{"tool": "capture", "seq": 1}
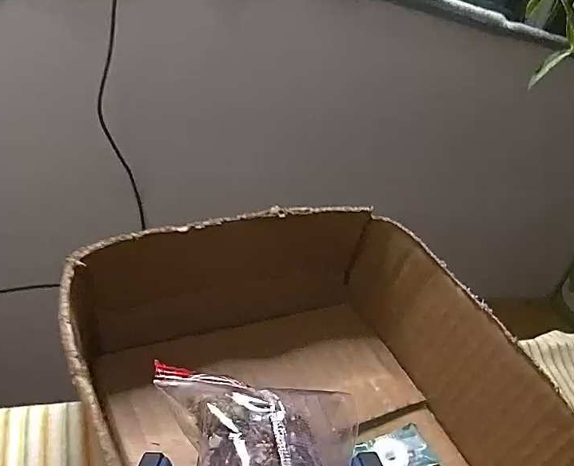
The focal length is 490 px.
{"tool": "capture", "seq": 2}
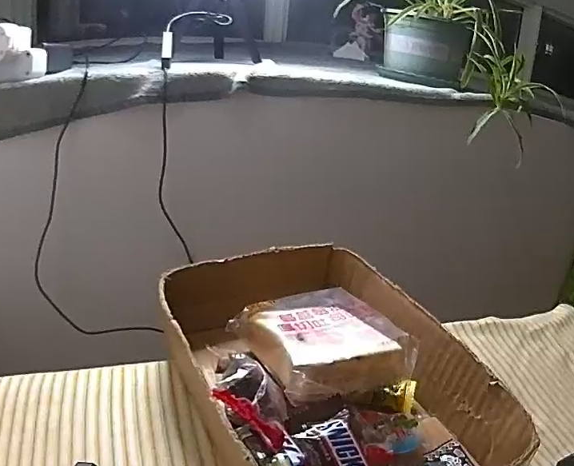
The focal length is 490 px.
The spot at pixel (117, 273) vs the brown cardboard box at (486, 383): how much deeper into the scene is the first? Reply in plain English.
Something like 34.7 cm.

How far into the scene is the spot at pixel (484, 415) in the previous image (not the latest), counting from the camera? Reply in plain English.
I'd estimate 21.0 cm.

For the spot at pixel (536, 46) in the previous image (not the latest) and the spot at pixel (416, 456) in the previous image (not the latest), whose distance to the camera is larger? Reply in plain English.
The spot at pixel (536, 46) in the previous image (not the latest) sits farther back.

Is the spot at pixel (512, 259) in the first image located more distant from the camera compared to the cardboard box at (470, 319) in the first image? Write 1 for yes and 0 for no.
1

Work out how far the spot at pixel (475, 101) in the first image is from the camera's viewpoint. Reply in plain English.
The depth is 54.9 cm.

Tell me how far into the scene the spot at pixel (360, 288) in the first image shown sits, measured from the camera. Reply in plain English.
It's 28.0 cm away.

